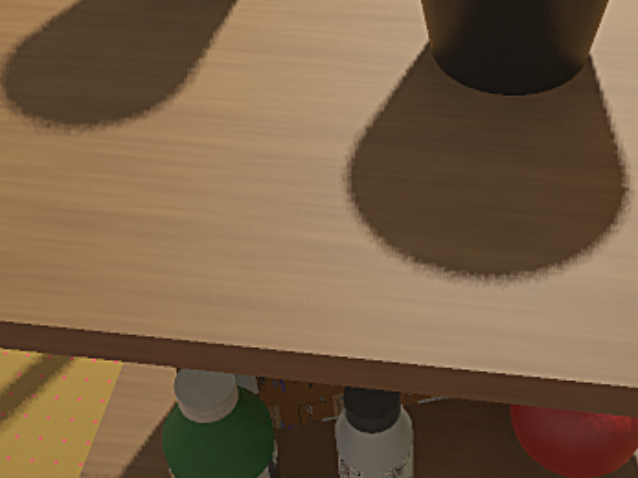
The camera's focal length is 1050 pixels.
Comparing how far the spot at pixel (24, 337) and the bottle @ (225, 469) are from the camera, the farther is the bottle @ (225, 469).
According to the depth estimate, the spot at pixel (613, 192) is 35.5 centimeters from the camera.
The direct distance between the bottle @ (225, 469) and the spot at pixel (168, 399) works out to 16.4 centimeters.
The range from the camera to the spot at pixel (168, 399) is 68.8 centimeters.
